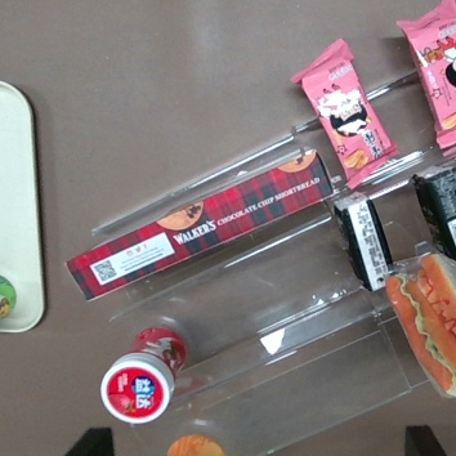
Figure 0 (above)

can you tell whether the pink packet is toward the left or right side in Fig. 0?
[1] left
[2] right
[2] right

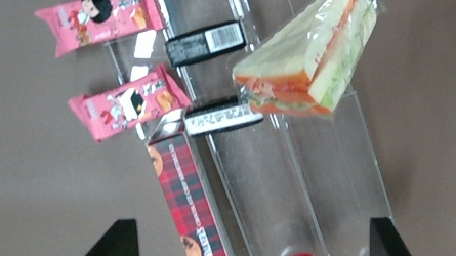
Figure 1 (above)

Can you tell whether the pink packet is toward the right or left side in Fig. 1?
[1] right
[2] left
[2] left

